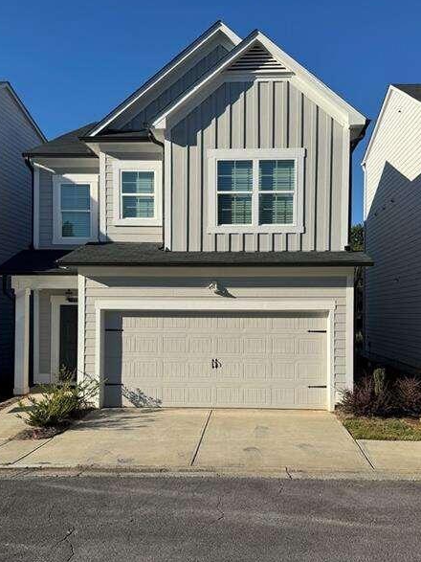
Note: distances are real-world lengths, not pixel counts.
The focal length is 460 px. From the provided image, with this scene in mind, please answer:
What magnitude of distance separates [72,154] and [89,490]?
9958 millimetres

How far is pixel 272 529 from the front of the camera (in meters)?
4.75

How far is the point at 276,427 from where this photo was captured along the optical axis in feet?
29.2

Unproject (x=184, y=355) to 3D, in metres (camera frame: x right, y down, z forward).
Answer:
(-0.61, 1.75, 10.80)

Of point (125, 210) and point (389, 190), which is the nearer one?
point (125, 210)

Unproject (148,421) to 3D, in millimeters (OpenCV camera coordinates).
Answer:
(-1274, 2914, 9487)

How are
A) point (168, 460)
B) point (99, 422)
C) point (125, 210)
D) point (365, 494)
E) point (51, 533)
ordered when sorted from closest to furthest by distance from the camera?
point (51, 533) < point (365, 494) < point (168, 460) < point (99, 422) < point (125, 210)

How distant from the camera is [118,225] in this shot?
12262mm

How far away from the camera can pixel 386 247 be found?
18.9 metres

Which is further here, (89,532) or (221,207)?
(221,207)

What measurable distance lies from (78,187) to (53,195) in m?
0.79

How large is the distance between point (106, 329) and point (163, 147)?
4.78 meters

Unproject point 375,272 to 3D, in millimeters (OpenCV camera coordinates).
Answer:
(7315, -375, 20289)

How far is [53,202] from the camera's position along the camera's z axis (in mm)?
13708

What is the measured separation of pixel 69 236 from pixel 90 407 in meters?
5.43

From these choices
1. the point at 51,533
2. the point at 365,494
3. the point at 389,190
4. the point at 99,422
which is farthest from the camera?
the point at 389,190

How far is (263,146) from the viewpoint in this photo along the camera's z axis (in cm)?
1105

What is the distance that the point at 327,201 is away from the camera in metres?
10.8

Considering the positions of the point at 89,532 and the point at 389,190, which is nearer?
the point at 89,532

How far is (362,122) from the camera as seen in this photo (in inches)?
417

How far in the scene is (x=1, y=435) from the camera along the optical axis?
8.75 m

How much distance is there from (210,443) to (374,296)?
1450 centimetres

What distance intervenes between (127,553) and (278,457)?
3.39 meters
